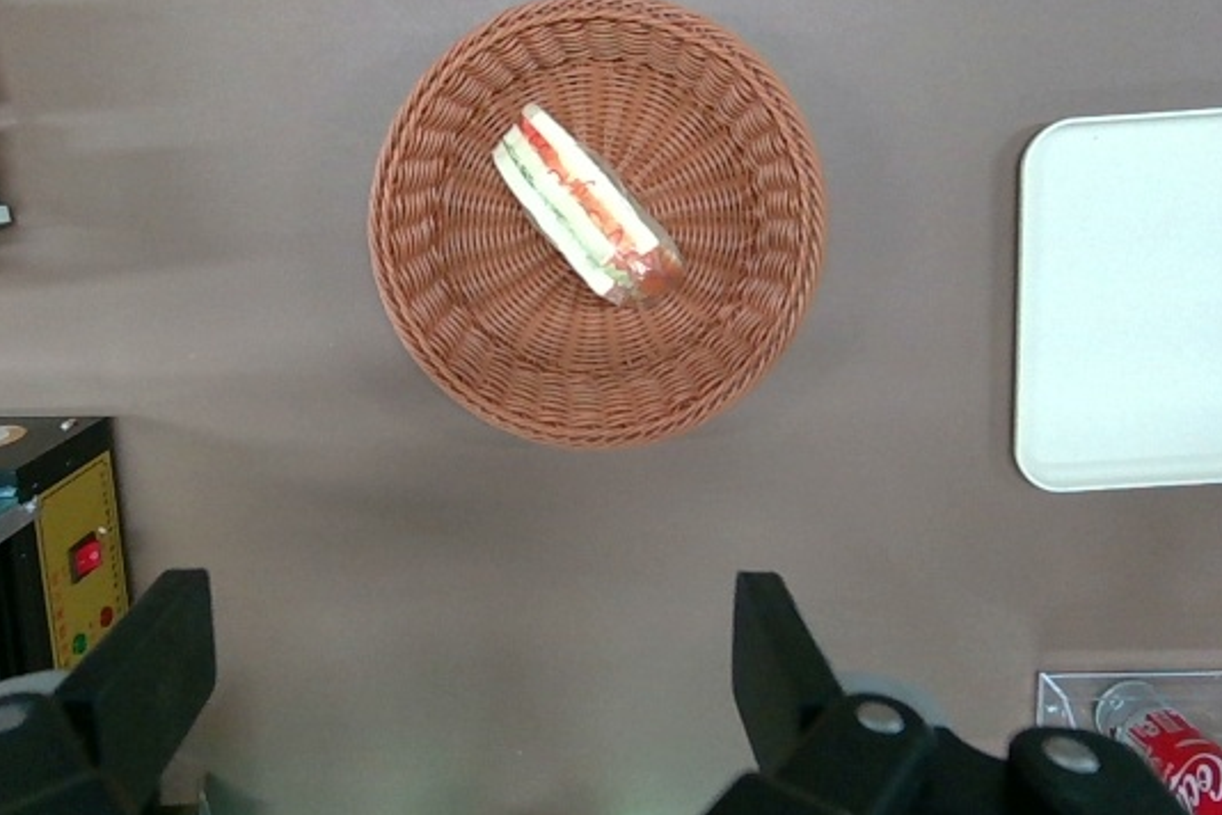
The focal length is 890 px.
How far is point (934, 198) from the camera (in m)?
0.61
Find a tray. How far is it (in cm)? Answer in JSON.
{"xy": [1147, 220], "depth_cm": 60.9}
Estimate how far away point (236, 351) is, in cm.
65.0
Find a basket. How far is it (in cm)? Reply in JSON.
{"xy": [655, 88], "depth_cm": 59.6}
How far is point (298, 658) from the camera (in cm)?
68.9
